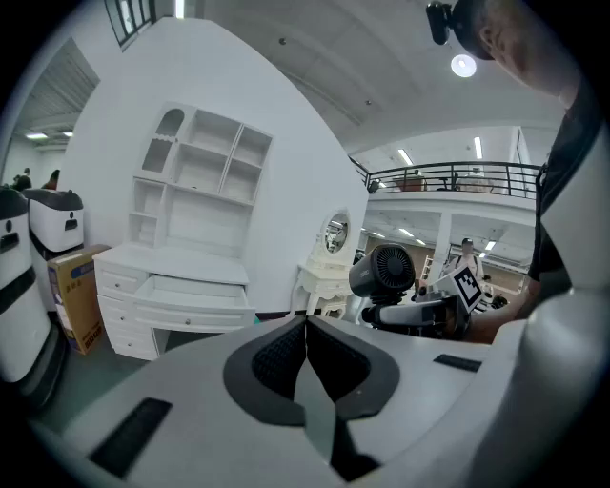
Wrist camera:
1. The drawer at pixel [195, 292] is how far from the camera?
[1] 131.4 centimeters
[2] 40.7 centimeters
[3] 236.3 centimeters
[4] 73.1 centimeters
[4] 73.1 centimeters
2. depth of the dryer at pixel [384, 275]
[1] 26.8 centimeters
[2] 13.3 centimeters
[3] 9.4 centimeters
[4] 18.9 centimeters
[4] 18.9 centimeters
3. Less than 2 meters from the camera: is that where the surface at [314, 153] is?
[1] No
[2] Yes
[2] Yes
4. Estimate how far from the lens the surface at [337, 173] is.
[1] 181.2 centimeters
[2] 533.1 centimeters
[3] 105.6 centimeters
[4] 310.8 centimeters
[1] 181.2 centimeters
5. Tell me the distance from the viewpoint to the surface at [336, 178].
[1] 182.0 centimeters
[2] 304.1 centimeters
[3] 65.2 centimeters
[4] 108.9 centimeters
[1] 182.0 centimeters
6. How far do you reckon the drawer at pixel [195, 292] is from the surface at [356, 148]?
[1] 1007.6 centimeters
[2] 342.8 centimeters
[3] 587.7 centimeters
[3] 587.7 centimeters
